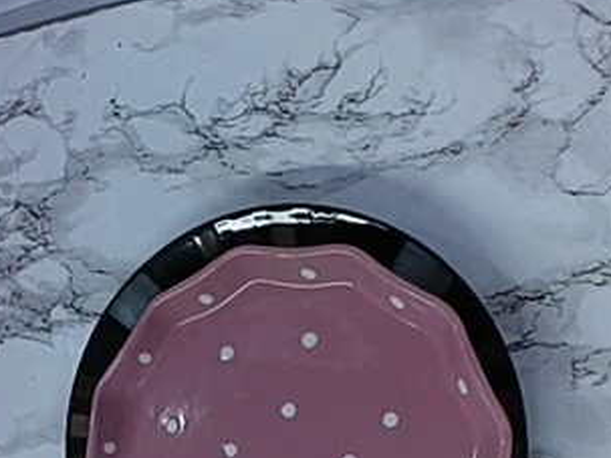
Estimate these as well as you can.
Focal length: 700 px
Find the distance between pixel (83,372) and the camera. Give it in inches.
13.1 inches.
What depth would a depth sensor at the camera report for pixel (313,120) (inches)?
14.0 inches.
Can you measure pixel (313,120) to pixel (289,239) (inches)?
3.1 inches.
Pixel (315,382) is how far from the camera (inches)?
11.5 inches.
Between pixel (575,454) and pixel (83,372), how far is it (inches)?
9.3 inches.
Looking at this photo, what's the depth of pixel (575,454) (inches)?
10.6 inches.
